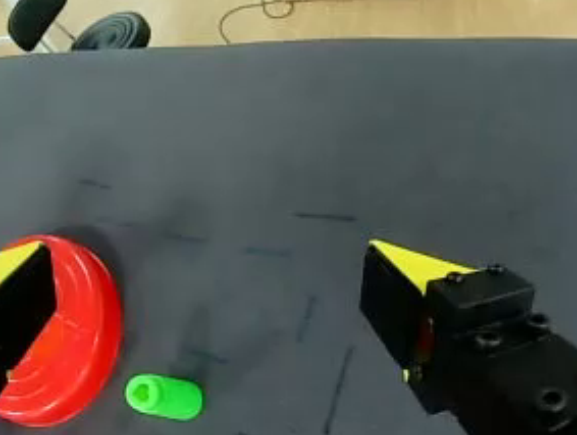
Prompt: Quick one: depth of pixel (459, 276)? Answer in a sentence.
Response: The image puts pixel (459, 276) at a depth of 9.0 centimeters.

Prompt: Quick one: depth of pixel (266, 401)? Answer in a sentence.
Response: The image puts pixel (266, 401) at a depth of 26.0 centimeters.

Prompt: Quick one: depth of pixel (433, 7)? Answer in a sentence.
Response: The image puts pixel (433, 7) at a depth of 135.8 centimeters.

